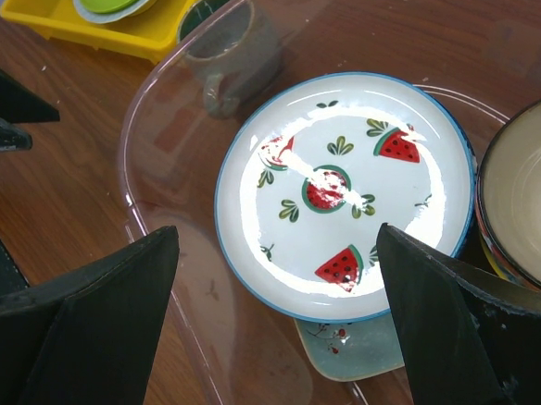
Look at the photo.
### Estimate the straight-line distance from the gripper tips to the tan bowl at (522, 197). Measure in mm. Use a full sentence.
The distance from the fingertips to the tan bowl at (522, 197) is 174mm.

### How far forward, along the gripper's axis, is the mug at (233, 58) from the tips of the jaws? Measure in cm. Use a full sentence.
Only counting the approach direction, the mug at (233, 58) is forward of the fingertip plane by 19.8cm.

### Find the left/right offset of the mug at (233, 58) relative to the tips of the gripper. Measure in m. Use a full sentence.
The left/right displacement of the mug at (233, 58) relative to the tool tip is 0.037m to the left.

